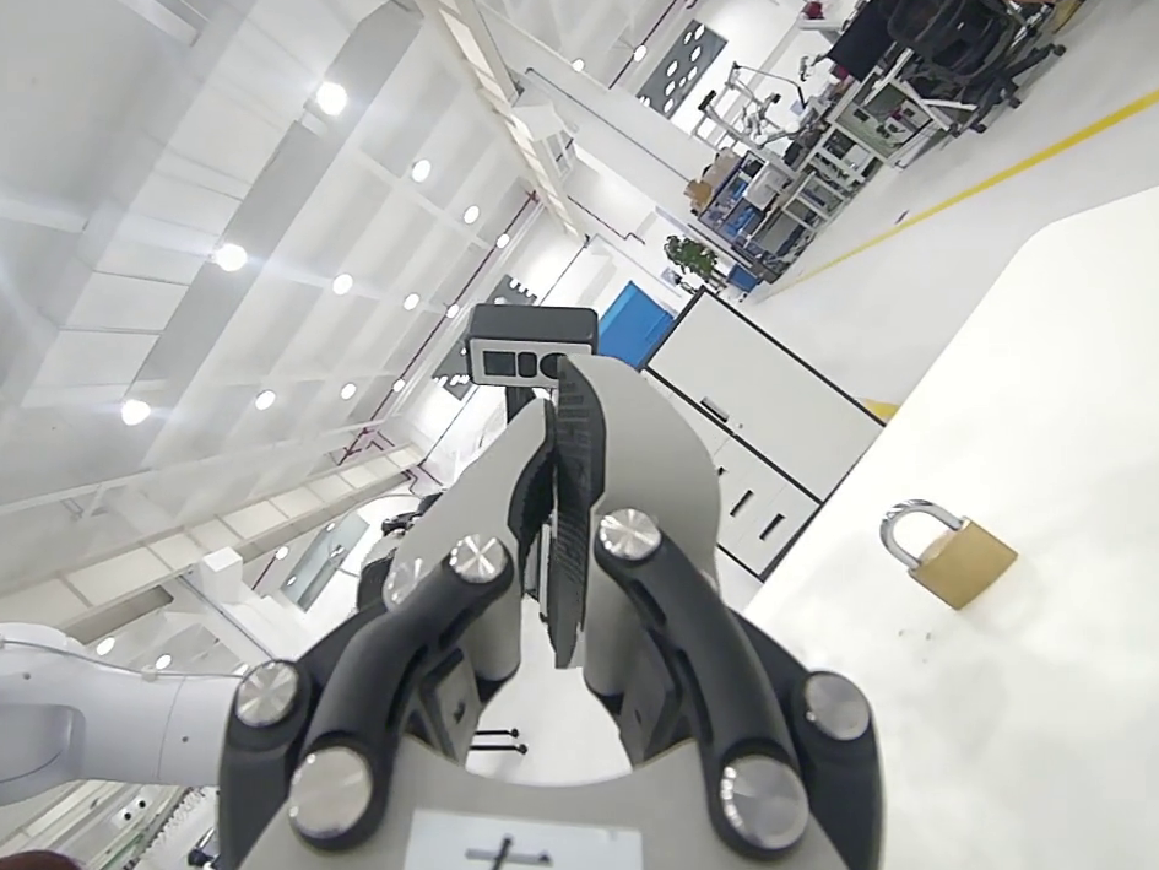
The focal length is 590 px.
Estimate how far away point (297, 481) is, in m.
6.24
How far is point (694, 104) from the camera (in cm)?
601.9
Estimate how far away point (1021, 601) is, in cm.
27.9
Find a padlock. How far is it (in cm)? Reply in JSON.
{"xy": [962, 562], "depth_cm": 30.9}
